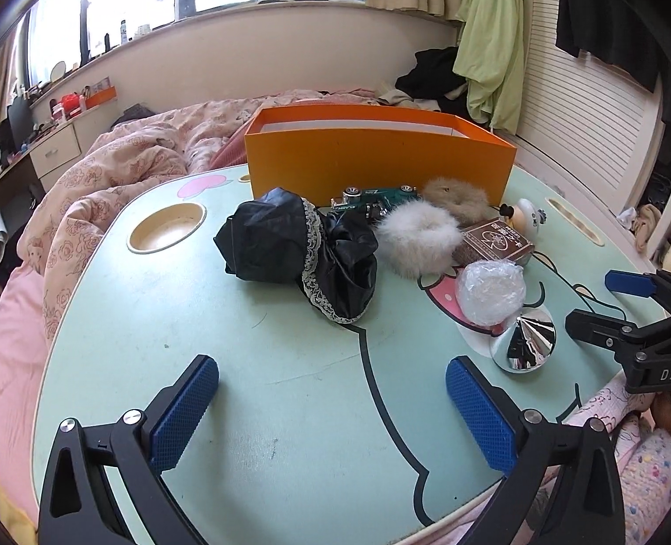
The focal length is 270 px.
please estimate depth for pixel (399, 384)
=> About 10.9 cm.
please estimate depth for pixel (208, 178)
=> About 27.9 cm.
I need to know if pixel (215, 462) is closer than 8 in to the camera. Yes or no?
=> Yes.
